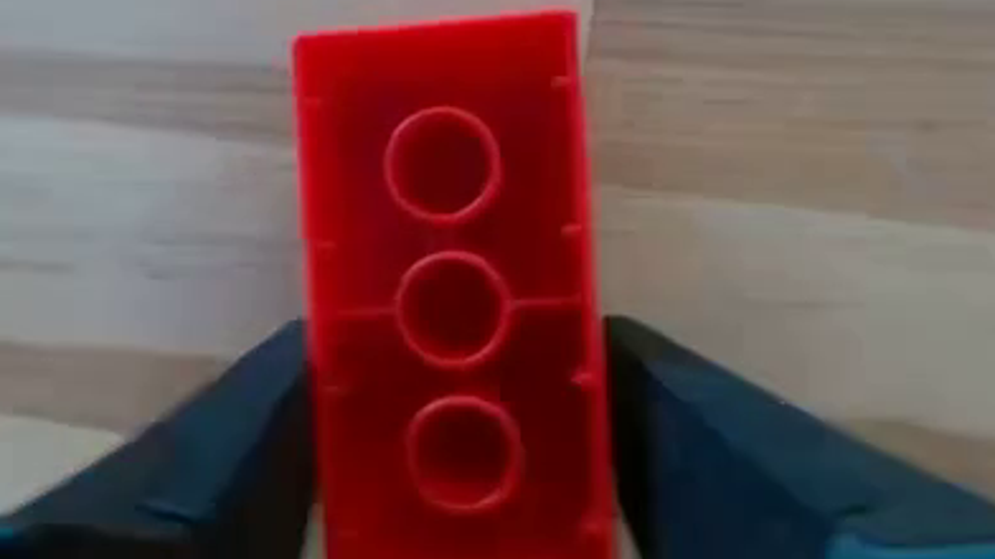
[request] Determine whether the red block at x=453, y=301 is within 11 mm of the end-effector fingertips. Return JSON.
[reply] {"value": false}
